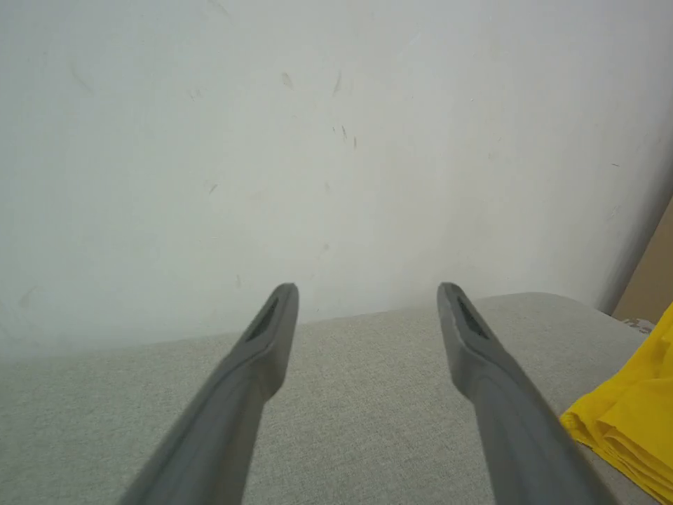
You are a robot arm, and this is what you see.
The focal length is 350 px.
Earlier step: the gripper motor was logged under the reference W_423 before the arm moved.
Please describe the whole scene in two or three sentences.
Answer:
Two grey gripper fingers are held open over a grey, fabric-like surface, with nothing between them. Behind the surface is a pale wall with scattered scuff marks. A bright yellow piece of cloth is partly visible at the lower right, and there is a brown panel at the right edge.
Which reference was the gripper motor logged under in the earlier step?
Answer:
The gripper motor was logged under the reference W_423.
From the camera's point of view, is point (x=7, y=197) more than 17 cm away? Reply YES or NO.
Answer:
YES
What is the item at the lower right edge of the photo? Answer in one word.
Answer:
Cloth
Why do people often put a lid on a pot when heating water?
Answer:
A lid keeps the heat in, so the water boils sooner.
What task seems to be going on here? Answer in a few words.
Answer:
Possibly handling a cloth
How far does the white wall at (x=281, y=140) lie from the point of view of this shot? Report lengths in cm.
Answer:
43.1 cm
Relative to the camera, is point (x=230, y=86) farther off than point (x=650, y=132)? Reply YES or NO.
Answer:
NO
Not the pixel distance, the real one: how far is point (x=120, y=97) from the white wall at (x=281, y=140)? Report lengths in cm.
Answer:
16.4 cm
